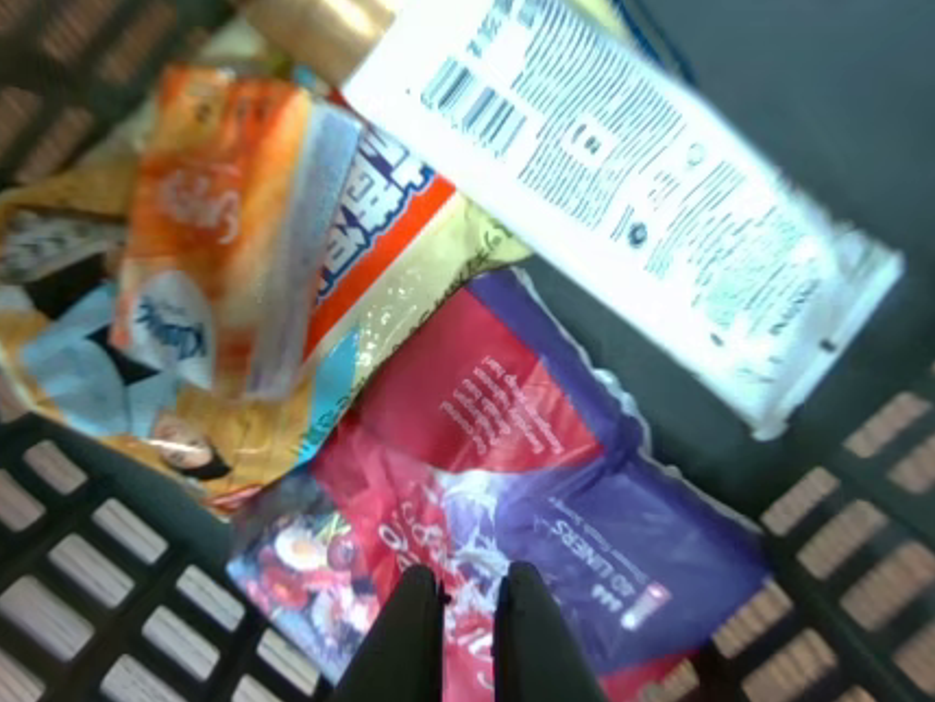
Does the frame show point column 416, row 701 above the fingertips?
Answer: no
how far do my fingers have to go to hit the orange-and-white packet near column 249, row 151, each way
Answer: left by 48 mm, up by 41 mm, forward by 99 mm
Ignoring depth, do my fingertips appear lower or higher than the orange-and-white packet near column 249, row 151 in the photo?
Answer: lower
